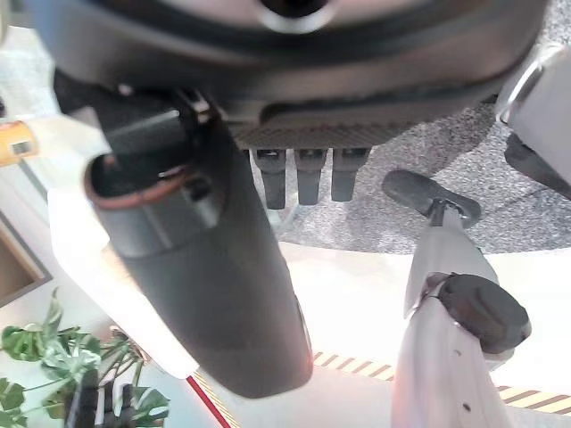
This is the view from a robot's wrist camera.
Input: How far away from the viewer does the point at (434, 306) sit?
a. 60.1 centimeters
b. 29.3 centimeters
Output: b.
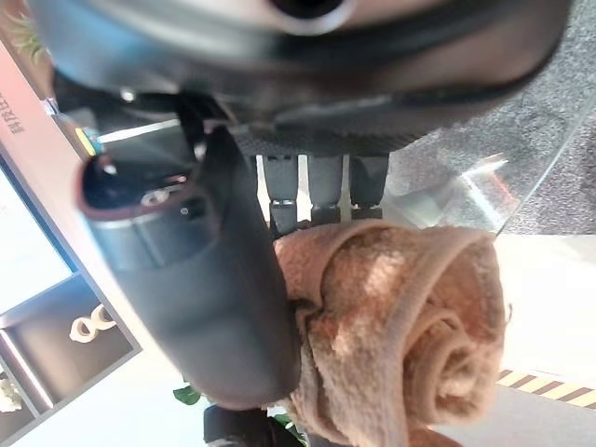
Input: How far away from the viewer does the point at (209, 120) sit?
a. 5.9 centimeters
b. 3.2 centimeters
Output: a.
